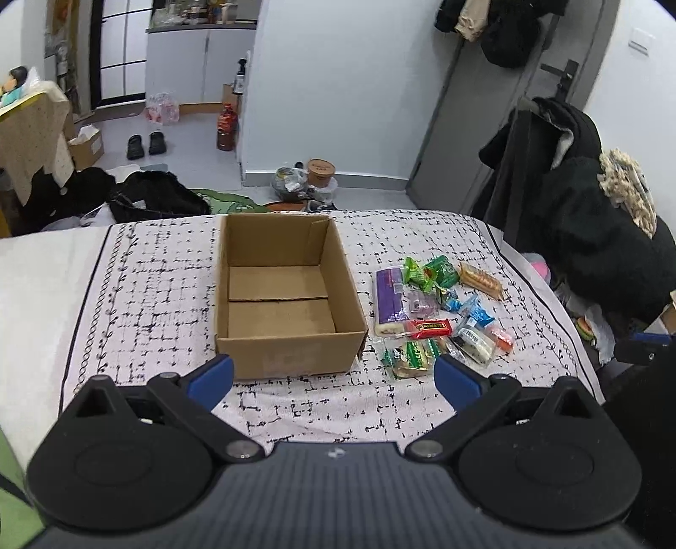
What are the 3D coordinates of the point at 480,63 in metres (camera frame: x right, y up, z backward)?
(0.657, 0.992, -1.056)

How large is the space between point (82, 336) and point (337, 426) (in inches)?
14.25

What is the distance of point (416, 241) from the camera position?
590mm

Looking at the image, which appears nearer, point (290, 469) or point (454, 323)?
point (290, 469)

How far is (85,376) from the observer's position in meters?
0.289

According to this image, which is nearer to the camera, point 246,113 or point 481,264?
point 481,264

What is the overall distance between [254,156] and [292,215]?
1155 mm

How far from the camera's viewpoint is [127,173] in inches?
51.67

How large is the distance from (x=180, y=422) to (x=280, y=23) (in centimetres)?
142.3

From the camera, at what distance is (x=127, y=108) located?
205.6cm

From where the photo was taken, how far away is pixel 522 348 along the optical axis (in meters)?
0.452

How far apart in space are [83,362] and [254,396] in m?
0.239

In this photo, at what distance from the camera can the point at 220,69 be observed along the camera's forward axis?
187.5 cm

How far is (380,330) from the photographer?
0.426 meters

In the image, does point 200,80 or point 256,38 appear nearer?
point 256,38

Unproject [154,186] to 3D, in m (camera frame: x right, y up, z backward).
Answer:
(-0.668, 0.355, -0.986)

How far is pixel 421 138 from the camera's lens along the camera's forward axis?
1.534 metres

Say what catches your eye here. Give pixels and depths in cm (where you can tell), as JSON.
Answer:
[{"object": "patterned cloth", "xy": [148, 287], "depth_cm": 40.7}, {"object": "red bar", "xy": [429, 328], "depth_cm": 43.4}, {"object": "orange biscuit pack", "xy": [481, 281], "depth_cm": 50.7}, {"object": "long purple pack", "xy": [390, 296], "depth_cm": 45.1}, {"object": "green-edged cake pack", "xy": [412, 357], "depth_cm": 39.2}, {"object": "empty open cardboard box", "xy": [292, 334]}]
